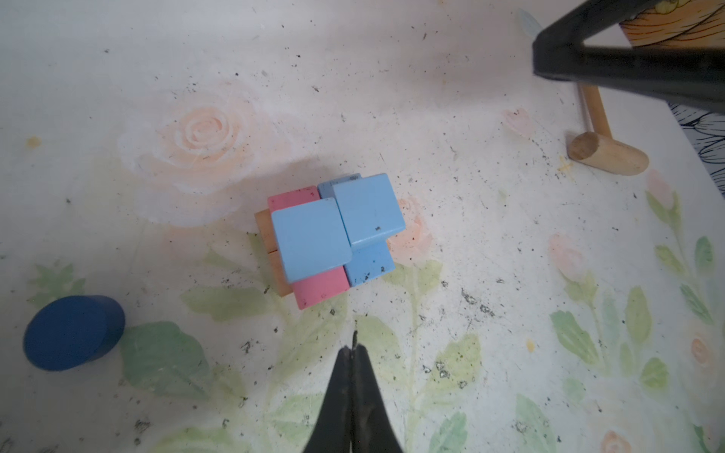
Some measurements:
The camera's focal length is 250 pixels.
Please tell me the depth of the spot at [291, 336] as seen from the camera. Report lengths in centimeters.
roughly 15.3 centimeters
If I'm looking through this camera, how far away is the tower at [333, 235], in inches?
roughly 4.5 inches
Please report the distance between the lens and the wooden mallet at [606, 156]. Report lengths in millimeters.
roughly 246 millimeters
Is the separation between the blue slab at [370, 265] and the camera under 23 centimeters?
yes
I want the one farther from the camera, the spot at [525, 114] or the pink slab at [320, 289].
the spot at [525, 114]
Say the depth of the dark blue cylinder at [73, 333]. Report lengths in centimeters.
roughly 11.6 centimeters
